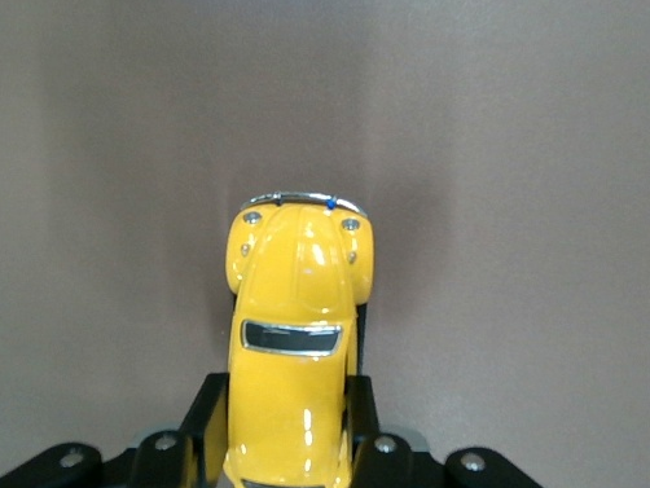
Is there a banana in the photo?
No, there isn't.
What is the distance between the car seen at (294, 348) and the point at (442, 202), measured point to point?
Approximately 0.07 metres
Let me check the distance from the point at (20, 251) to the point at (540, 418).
Approximately 0.20 metres
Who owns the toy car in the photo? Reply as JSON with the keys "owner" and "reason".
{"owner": null, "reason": "The photo doesn't show who owns the toy car, so I can't tell."}
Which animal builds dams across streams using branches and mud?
The beaver.
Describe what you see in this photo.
A shiny yellow toy car with a silver bumper is seen from above, between the black jaws of a gripper at the bottom of the view. Behind it is a plain greyish surface with soft shadows, and nothing else stands out.
